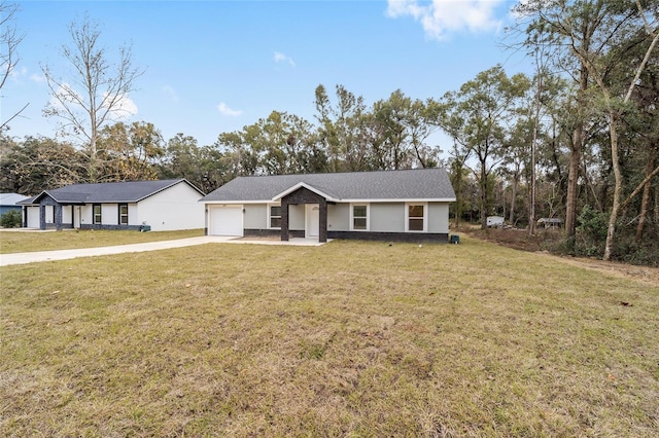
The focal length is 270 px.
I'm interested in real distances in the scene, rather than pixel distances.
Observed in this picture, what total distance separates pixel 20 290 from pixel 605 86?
20348 millimetres

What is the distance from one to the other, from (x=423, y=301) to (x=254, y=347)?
10.7ft

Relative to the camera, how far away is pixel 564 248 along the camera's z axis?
481 inches

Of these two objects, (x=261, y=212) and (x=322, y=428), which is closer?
(x=322, y=428)

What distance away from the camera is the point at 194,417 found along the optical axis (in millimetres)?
2383

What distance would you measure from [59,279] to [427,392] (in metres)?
7.99

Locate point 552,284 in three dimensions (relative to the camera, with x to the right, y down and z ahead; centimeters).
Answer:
(541, 159, 665)

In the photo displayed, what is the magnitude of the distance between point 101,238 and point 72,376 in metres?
16.5

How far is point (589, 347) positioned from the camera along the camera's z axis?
3.59m

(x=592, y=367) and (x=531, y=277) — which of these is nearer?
(x=592, y=367)

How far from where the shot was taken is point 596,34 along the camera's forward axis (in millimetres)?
11562

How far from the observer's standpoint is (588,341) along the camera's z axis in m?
3.73

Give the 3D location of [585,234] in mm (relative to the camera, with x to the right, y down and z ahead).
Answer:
(11311, 706, 12125)

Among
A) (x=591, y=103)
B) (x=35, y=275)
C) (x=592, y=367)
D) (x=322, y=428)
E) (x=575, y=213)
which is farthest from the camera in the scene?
(x=575, y=213)

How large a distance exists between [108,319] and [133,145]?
1416 inches

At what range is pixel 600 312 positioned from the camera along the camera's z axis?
4.86 m

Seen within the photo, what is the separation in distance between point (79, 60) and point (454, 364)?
32142mm

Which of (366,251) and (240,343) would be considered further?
(366,251)

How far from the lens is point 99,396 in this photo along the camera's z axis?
2.64 m

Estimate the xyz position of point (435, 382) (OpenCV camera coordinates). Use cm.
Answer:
(109, 169, 283)

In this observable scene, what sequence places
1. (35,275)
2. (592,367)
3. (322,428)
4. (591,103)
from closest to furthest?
(322,428) < (592,367) < (35,275) < (591,103)

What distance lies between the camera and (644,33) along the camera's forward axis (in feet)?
34.1

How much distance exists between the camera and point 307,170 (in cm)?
3691
